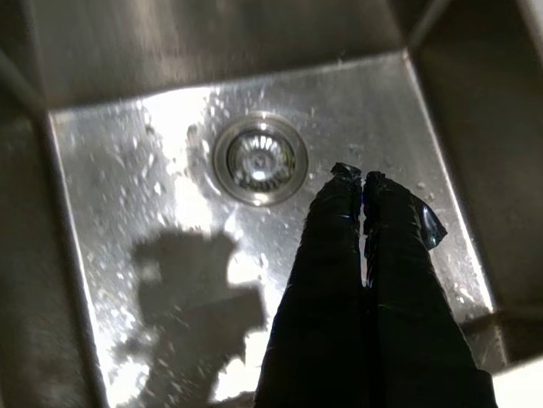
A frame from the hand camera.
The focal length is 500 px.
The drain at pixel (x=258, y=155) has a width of 11.4 centimeters.
